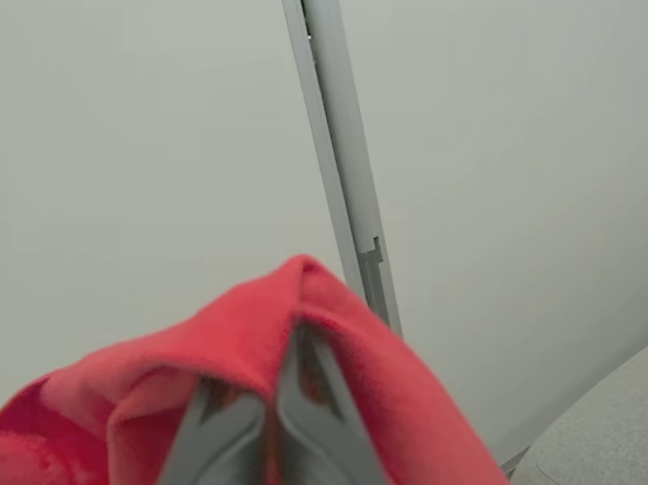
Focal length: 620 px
What's the distance to the spot at pixel (358, 207) from the camera position? Use centimeters.
~78.5 centimetres

Estimate the distance from the camera to the spot at pixel (261, 404). Use centimeters.
~7.9 centimetres

Next, the distance between the spot at pixel (175, 185) and the spot at pixel (609, 483). Use centimeters.
~47.5 centimetres

How far from the camera would you say the spot at pixel (609, 483) is? Use centimeters.
~50.1 centimetres

Find the depth of the spot at pixel (585, 353). Use centimeters.
~111.3 centimetres

Tell me how far into the scene the spot at pixel (175, 185) sits, measured from the camera. Use centimeters.
~62.8 centimetres

Who is nearer to the camera, the spot at pixel (647, 250) or the spot at pixel (502, 179)?
the spot at pixel (502, 179)

